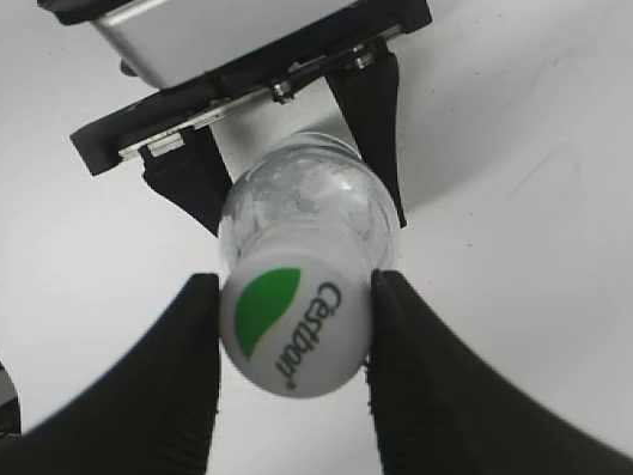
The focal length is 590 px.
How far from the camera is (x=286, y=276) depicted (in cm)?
10.5

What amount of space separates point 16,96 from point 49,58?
27 millimetres

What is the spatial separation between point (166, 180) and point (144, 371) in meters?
0.141

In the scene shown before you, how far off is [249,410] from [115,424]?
25.4 centimetres

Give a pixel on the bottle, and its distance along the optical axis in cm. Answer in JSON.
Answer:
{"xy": [306, 202], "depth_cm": 15.2}

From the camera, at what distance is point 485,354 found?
0.300m

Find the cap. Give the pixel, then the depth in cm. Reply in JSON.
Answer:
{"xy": [294, 329], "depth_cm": 10.7}

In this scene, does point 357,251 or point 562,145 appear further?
point 562,145

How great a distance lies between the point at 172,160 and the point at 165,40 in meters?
0.089

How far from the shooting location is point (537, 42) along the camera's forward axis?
0.267 m

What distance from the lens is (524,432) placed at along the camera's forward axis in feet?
0.230

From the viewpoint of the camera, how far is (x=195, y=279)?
0.374ft

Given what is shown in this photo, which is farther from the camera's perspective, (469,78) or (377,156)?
(469,78)

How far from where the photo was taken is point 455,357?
0.088 metres

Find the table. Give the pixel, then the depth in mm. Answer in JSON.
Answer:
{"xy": [540, 172], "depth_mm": 279}

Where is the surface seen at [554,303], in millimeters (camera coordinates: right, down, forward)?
(115, 32, 292)

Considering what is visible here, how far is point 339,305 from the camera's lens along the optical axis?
0.345 feet

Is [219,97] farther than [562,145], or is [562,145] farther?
[562,145]

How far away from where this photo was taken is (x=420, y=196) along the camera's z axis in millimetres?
286

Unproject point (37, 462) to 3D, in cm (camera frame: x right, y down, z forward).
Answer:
(-2.9, 2.4, 6.3)
